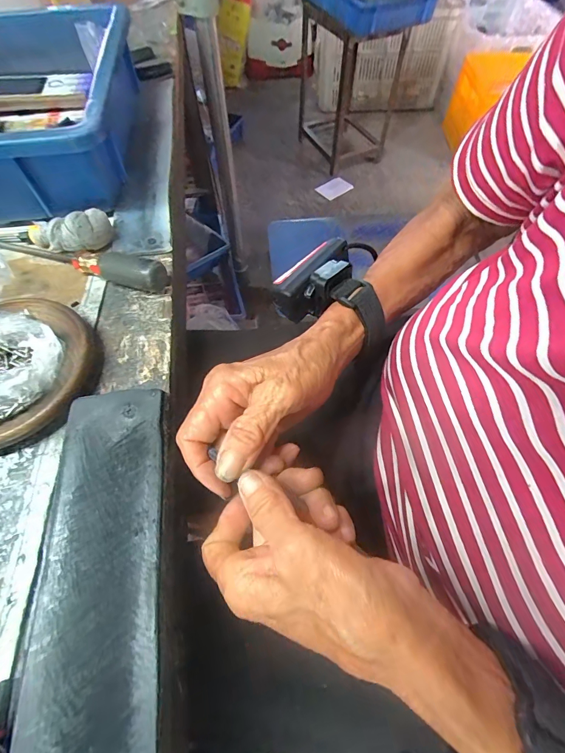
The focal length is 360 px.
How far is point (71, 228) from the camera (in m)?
0.286
